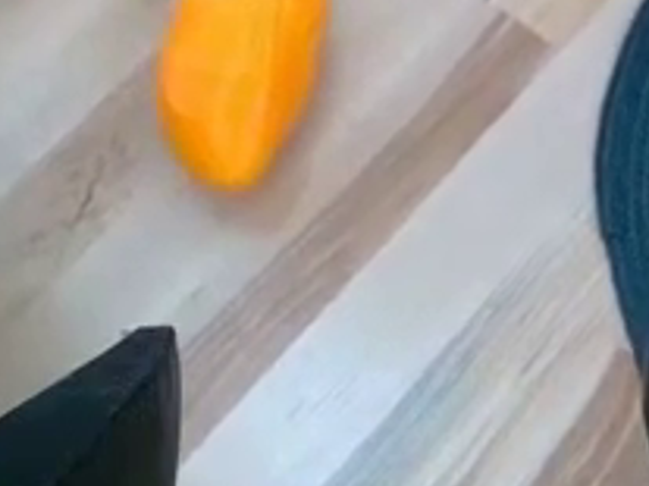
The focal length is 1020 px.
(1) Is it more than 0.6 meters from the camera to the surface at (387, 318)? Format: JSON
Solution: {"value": false}
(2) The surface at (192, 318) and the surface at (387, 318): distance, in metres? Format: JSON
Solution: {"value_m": 0.075}
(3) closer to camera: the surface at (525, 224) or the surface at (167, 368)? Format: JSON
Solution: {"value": "surface at (167, 368)"}
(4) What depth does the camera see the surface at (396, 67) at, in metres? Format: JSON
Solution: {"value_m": 0.421}
